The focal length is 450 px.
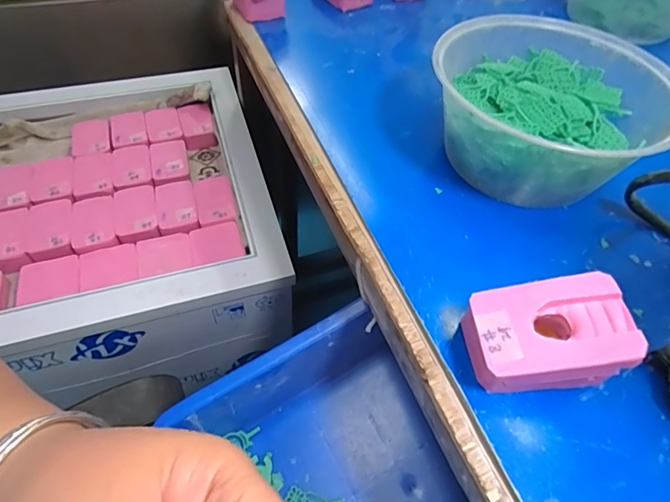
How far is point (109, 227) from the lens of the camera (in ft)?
1.639

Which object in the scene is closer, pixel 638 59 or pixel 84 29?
pixel 638 59

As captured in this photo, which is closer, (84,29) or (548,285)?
(548,285)

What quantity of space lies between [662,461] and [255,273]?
34.2 centimetres

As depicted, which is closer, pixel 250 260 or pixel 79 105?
pixel 250 260

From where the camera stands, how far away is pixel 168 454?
0.148 meters

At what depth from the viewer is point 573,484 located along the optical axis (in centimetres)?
22.3

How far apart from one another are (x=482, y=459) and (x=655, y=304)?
0.155m

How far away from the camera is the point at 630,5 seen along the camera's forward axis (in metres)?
0.496

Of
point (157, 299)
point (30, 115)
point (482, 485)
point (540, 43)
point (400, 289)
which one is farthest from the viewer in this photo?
point (30, 115)

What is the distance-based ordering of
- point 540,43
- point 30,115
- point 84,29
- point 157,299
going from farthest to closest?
point 84,29
point 30,115
point 157,299
point 540,43

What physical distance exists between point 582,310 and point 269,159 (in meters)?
0.668

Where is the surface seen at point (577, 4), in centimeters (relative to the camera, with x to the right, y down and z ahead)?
(27.8, -28.4, 49.8)

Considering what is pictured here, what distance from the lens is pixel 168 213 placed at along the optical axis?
523 millimetres

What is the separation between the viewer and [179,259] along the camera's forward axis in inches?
19.89

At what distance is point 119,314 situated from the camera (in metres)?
0.425

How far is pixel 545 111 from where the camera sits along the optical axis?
0.313 meters

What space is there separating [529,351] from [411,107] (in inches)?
9.80

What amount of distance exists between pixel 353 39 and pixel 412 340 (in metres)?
0.338

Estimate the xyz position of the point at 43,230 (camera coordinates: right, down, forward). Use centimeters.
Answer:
(-32.8, -2.5, 49.6)

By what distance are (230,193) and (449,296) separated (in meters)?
0.345

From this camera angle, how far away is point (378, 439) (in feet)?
1.207

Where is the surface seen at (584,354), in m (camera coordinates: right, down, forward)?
(0.116, 0.047, 0.217)
